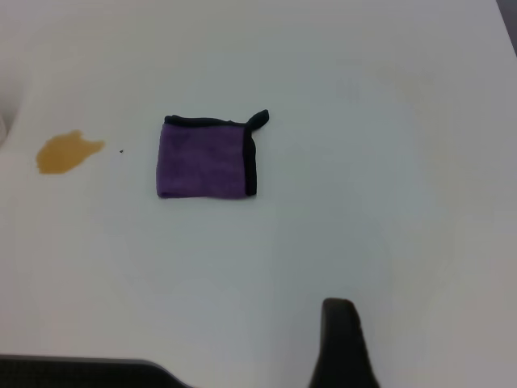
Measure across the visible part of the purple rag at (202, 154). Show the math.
Physical size ≈ 11.2 cm
Endpoints: (158, 154), (254, 154)
Size in the image = 254 - 158 = 96 px
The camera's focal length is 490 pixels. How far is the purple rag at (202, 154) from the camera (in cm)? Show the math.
Depth = focal length · physical size / size in the image = 490 · 11.2 / 96 = 57.2 cm
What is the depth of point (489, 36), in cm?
69.5
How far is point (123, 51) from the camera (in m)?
0.682
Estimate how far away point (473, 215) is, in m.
0.540
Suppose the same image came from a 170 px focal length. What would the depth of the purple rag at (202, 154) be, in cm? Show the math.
Depth = focal length · physical size / size in the image = 170 · 11.2 / 96 = 19.8 cm
